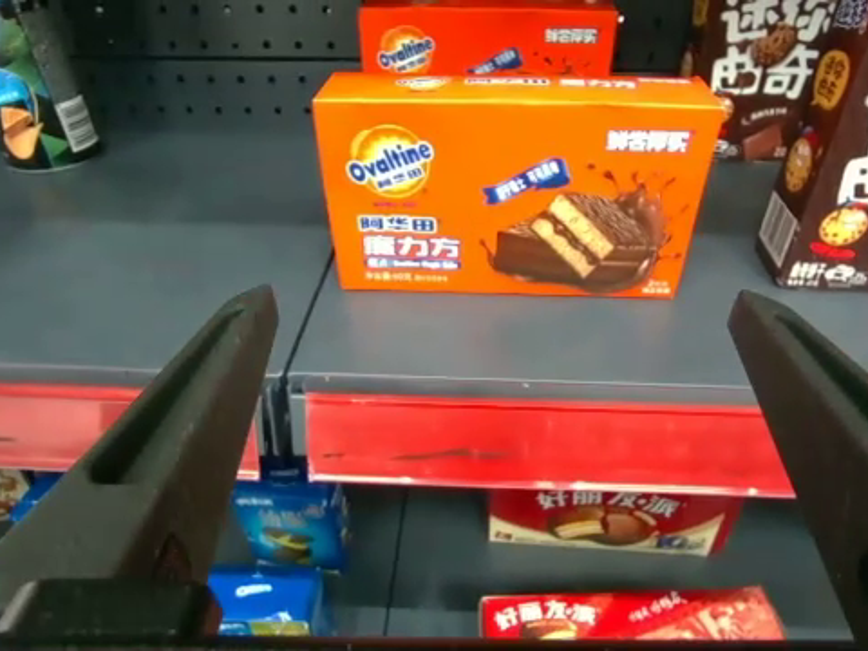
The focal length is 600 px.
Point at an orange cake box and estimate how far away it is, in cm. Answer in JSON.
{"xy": [514, 183], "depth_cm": 25.7}
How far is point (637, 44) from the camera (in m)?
0.421
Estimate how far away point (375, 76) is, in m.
0.257
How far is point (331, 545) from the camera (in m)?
0.571
